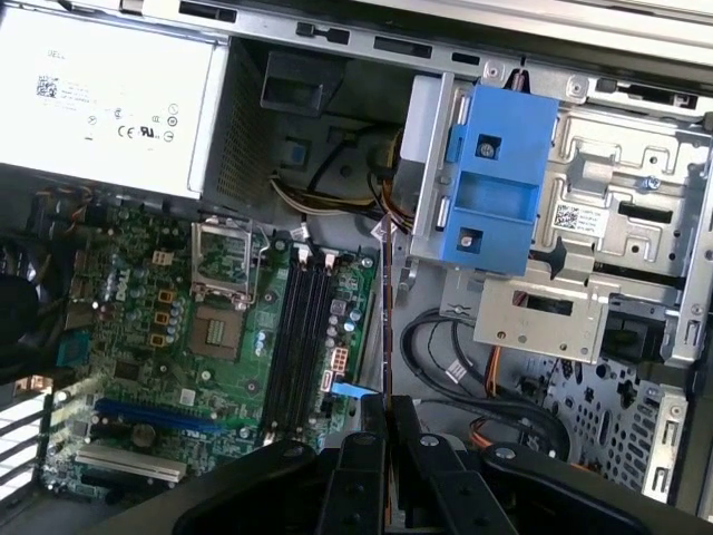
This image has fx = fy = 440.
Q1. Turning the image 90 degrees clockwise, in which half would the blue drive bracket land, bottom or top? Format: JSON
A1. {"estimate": "bottom"}

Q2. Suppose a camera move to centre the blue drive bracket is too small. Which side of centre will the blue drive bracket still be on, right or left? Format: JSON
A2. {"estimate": "right"}

